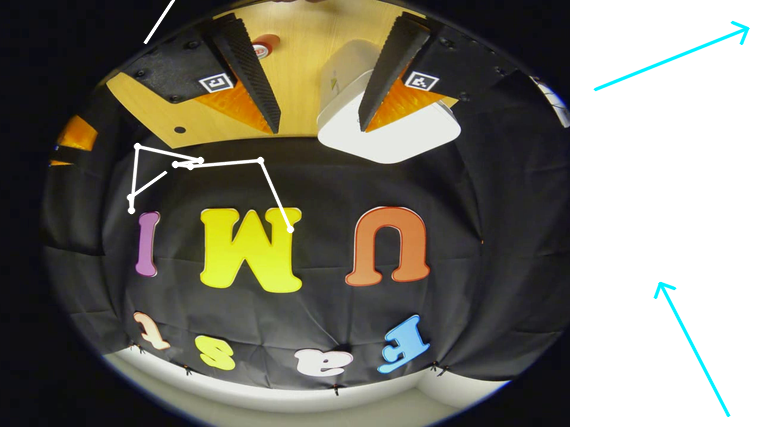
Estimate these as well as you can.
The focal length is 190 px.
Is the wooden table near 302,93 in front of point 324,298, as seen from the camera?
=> Yep
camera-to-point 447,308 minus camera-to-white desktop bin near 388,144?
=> 0.188 meters
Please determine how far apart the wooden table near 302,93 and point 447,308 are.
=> 0.997 meters
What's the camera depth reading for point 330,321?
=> 0.517 meters
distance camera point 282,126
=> 0.593 meters
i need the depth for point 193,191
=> 0.612 meters
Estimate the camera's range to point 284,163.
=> 0.595 meters
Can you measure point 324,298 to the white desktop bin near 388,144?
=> 0.512 meters
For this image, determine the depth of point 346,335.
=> 0.507 meters
